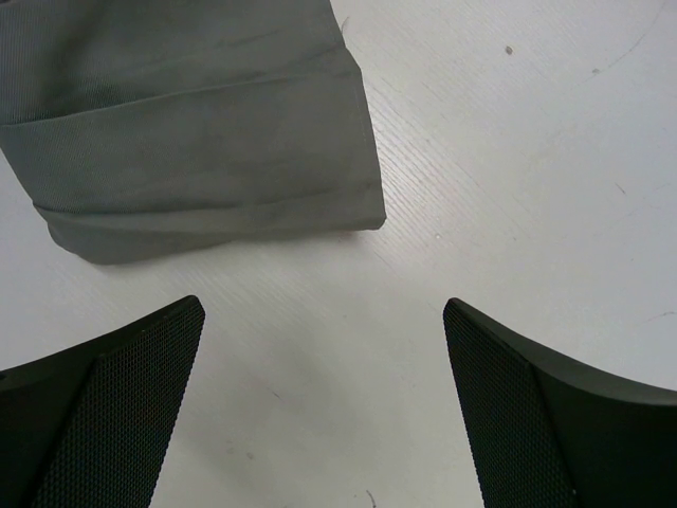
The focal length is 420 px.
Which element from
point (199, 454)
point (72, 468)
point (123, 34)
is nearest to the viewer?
point (72, 468)

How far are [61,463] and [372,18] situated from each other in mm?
336

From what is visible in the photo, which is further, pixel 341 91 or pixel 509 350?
pixel 341 91

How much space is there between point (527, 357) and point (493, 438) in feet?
0.088

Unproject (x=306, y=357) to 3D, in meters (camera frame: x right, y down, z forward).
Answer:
(-0.025, 0.075, 0.320)

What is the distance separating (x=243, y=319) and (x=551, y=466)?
0.265m

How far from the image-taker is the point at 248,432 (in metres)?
0.319

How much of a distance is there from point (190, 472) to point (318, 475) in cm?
9.9

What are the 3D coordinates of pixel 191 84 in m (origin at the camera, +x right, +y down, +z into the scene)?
(-0.095, -0.114, 0.265)

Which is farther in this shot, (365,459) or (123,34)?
(365,459)

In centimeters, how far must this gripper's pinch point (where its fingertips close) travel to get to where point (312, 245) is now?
17.1

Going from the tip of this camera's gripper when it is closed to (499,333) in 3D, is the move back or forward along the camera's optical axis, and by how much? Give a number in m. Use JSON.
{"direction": "back", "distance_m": 0.042}

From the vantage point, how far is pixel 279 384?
0.319 meters

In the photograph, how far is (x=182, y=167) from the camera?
0.271m

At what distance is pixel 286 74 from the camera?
277mm

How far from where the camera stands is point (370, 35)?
1.033ft

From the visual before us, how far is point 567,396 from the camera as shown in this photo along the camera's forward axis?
71mm

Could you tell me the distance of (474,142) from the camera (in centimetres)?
32.4

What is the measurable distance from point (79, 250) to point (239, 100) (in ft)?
0.514

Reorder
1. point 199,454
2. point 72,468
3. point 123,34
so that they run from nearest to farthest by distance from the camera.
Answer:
point 72,468 < point 123,34 < point 199,454

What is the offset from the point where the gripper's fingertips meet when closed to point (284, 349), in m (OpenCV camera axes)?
(-0.036, 0.052, 0.169)

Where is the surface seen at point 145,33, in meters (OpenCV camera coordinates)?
(-0.123, -0.144, 0.261)

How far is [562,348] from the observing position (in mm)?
335

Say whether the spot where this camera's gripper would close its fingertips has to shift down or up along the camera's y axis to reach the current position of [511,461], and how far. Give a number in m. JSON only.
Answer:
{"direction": "down", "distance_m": 0.029}

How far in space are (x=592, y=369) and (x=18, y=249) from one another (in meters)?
0.363

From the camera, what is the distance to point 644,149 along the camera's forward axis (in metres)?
0.334

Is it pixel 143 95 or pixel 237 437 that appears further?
pixel 237 437
